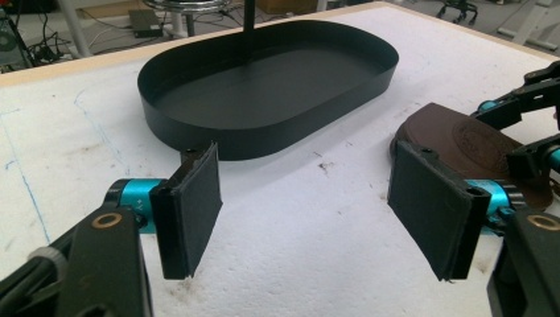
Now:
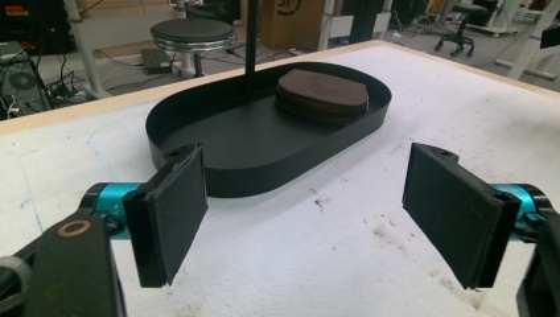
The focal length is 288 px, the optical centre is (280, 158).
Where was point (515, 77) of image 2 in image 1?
[521, 44]
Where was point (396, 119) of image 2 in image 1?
[402, 83]
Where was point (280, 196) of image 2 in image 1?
[283, 159]
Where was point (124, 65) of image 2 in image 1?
[112, 27]
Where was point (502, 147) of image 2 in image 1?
hidden
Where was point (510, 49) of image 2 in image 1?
[514, 17]
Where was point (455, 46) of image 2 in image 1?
[457, 13]
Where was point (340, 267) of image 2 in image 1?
[345, 231]
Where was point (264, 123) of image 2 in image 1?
[264, 84]
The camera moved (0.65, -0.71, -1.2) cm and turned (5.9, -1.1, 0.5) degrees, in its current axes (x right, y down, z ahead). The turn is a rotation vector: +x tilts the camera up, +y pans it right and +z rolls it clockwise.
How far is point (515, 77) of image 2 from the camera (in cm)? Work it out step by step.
In image 1: (521, 44)
Lens distortion: small
Without the rotation = (521, 44) rotated by (-5.9, 1.1, -0.5) degrees = (521, 74)
Parallax in x = 521 − 515 = 6 px, too small to triangulate
Estimated depth ≈ 221.5 cm
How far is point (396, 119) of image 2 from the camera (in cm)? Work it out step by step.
In image 1: (402, 83)
Lens distortion: small
Without the rotation = (402, 83) rotated by (-5.9, 1.1, -0.5) degrees = (405, 112)
Parallax in x = 405 − 396 = 9 px, too small to triangulate
Estimated depth ≈ 36.2 cm
